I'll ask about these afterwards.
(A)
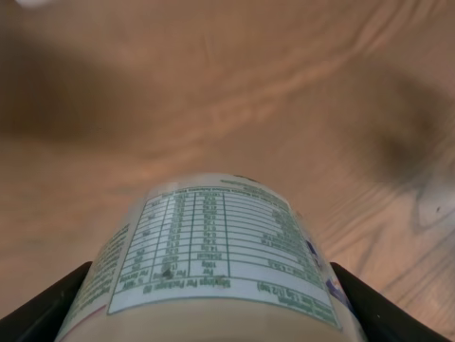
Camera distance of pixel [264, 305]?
Approx. 52 mm
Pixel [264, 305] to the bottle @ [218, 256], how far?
Approx. 12 mm
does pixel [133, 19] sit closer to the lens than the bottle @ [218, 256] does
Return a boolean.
False
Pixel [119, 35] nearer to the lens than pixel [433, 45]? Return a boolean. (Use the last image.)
True
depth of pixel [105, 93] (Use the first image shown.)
Approx. 255 mm
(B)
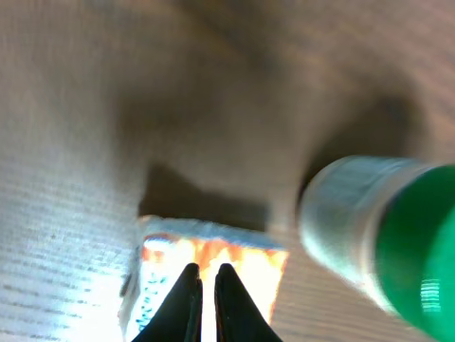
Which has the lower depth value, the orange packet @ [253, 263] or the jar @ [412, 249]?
The jar
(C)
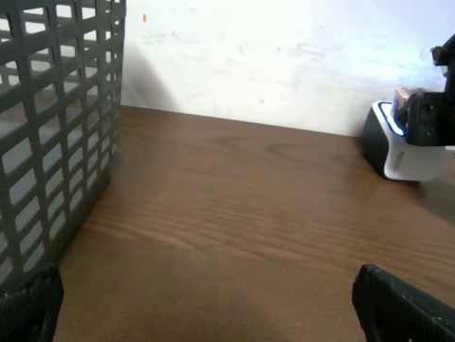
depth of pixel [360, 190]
Approx. 450 mm
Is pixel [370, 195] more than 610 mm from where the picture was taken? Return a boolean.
False
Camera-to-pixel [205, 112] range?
Approx. 601 mm
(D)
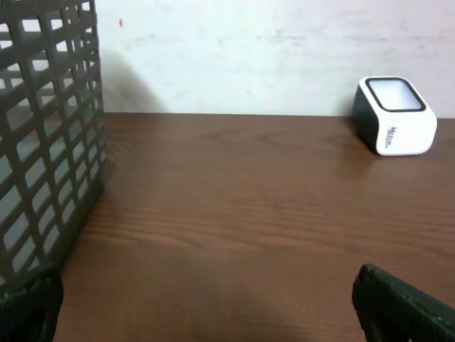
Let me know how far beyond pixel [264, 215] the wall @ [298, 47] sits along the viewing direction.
Approx. 177 mm
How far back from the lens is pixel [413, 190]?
Approx. 410 mm
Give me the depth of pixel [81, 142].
Approx. 292 mm
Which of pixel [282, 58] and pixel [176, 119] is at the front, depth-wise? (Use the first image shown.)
Pixel [176, 119]
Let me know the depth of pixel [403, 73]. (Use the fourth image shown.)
Approx. 561 mm
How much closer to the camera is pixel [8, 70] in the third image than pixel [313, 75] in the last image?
398 mm
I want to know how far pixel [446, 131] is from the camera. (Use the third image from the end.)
Approx. 200 mm
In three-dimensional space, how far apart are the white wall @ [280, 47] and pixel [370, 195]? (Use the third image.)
Approx. 281 mm
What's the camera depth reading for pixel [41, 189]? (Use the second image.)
Approx. 135 mm
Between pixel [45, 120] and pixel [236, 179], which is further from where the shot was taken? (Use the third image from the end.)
Pixel [236, 179]
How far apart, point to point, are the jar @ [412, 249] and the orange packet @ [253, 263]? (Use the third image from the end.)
Approx. 59 mm
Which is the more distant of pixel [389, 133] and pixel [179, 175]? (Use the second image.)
Pixel [389, 133]
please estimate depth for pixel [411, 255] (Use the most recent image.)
Approx. 320 mm
